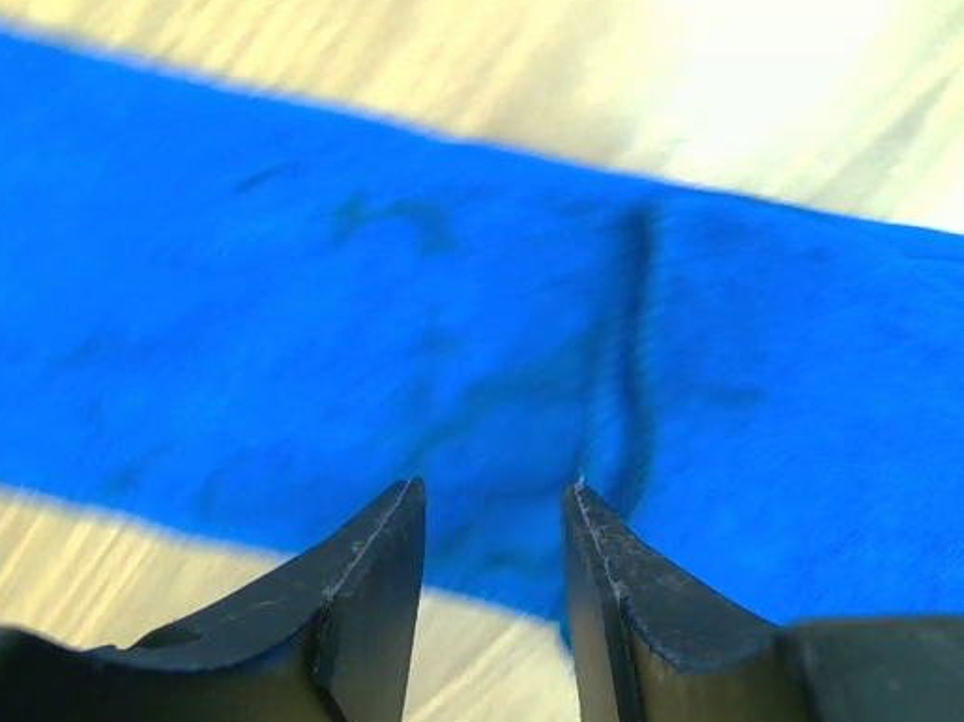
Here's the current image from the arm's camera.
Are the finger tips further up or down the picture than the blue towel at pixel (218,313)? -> down
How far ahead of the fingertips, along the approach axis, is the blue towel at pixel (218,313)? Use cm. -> ~7.2 cm
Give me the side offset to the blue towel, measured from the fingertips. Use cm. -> 8.0 cm to the left
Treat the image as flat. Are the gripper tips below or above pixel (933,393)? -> below
